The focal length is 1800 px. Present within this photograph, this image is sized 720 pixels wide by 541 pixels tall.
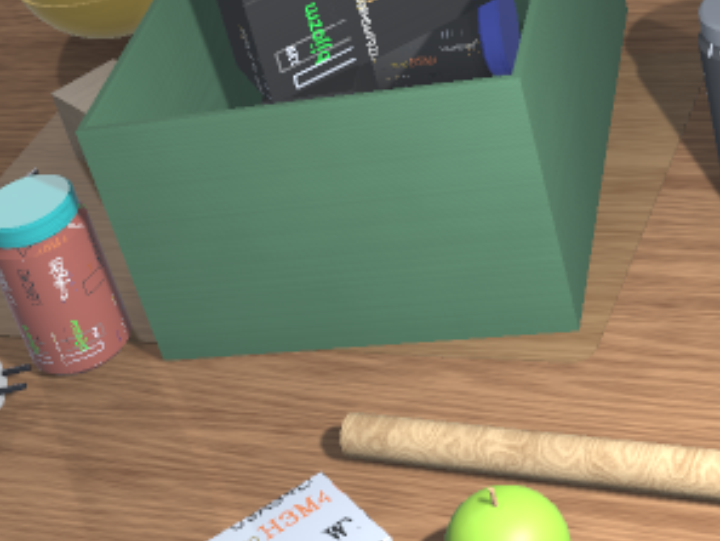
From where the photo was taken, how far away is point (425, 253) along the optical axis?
1027 mm

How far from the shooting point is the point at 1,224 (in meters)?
1.070

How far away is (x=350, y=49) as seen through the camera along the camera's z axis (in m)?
1.162

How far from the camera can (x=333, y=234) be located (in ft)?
3.382

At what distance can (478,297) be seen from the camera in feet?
3.406

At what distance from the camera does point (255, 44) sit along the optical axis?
1124 mm
